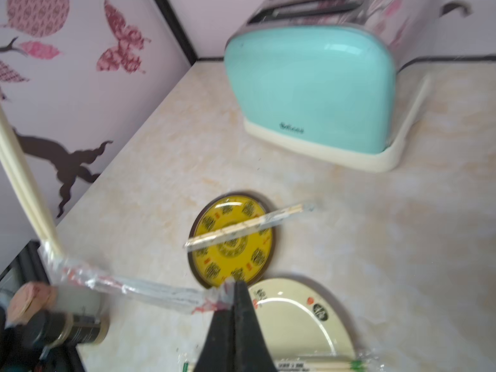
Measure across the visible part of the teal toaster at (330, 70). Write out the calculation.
True size ~ 28.4 cm
Edges: (232, 36), (422, 102)
Size in the image = sqrt((422 - 232)**2 + (102 - 36)**2) = 201 px
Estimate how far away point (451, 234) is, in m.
0.249
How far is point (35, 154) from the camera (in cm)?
55.2
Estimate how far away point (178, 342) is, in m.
0.303
